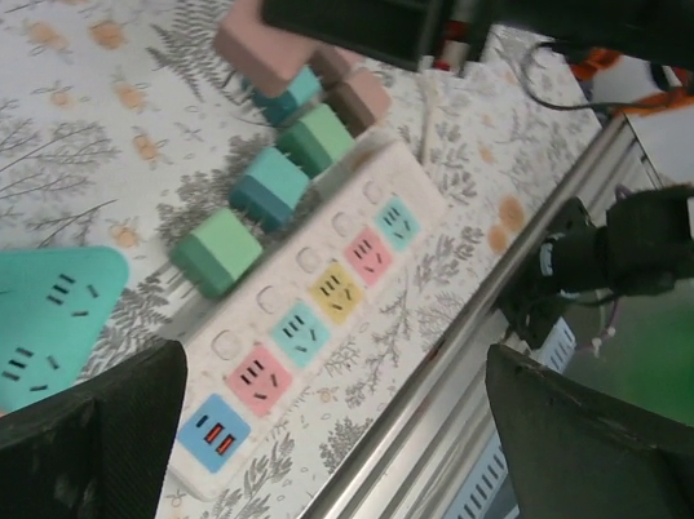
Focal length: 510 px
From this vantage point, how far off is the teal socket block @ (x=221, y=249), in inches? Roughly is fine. 13 in.
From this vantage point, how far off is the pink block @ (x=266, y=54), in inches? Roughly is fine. 9 in.
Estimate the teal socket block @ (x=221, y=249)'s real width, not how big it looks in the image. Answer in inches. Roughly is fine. 2 in.
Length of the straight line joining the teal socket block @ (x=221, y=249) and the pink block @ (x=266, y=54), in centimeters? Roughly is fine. 12 cm.
